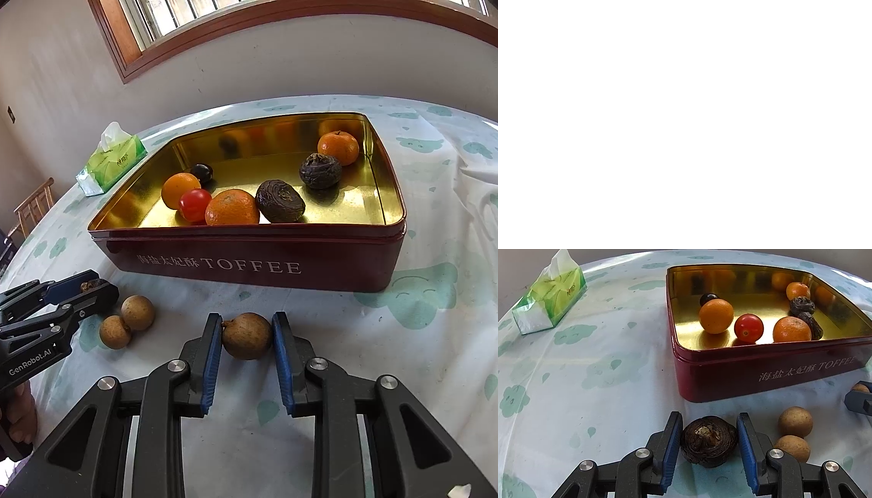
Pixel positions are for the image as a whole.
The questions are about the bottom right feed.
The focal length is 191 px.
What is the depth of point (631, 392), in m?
0.148
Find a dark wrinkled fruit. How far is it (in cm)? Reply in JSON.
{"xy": [708, 444], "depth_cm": 10.1}
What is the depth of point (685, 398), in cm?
14.6
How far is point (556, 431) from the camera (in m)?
0.114
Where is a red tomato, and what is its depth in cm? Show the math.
Pixel: (749, 327)
Edges: (735, 321), (762, 335)
Apparent span = √((762 − 735)² + (335 − 321)²) = 30 px
Actual span ≈ 3.0 cm
Distance = focal length × actual span ÷ apparent span = 191 × 3.0 ÷ 30 = 19.1 cm
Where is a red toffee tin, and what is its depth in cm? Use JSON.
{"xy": [769, 372], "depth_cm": 13.6}
